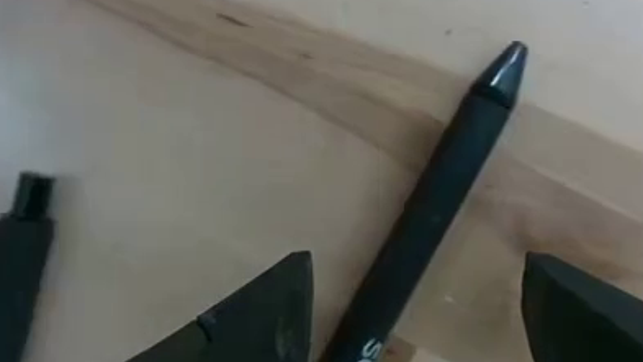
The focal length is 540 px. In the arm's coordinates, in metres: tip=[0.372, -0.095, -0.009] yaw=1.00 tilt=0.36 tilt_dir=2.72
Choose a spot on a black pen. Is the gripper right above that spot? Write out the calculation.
Black pen: at (413, 251)
Spot straight below the gripper: (428, 277)
Gap right in the image ≈ -0.003 m
Gap up in the image ≈ 0.005 m
Image right, in the arm's axes = (cos(yaw), sin(yaw)) = (cos(1.00), sin(1.00)) = (0.540, 0.841)
Image up, in the arm's axes = (-sin(yaw), cos(yaw)) = (-0.841, 0.540)
Move = gap right · image right + gap up · image up = -0.003 · (0.540, 0.841) + 0.005 · (-0.841, 0.540) = (-0.006, 0.000) m
Target = tip + move = (0.372, -0.095) + (-0.006, 0.000) = (0.366, -0.095) m
Distance to move = √((-0.006)² + 0.000²) = 0.006 m
Lined up (within 0.02 m)? 0.006 < 0.02, so yes
